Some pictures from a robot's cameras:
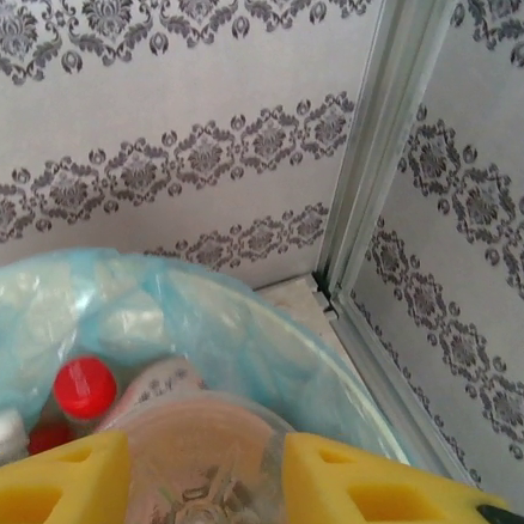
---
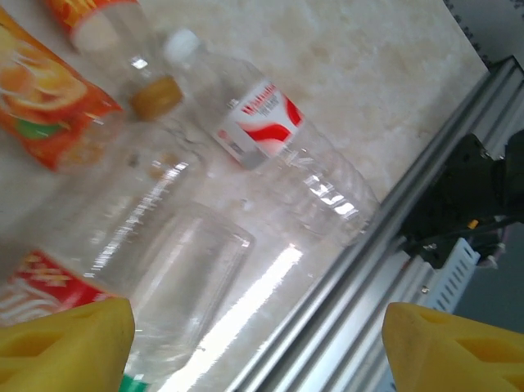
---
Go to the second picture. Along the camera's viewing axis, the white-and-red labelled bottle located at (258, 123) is 24.4 centimetres out.
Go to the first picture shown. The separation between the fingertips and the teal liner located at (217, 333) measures 12.7 centimetres.
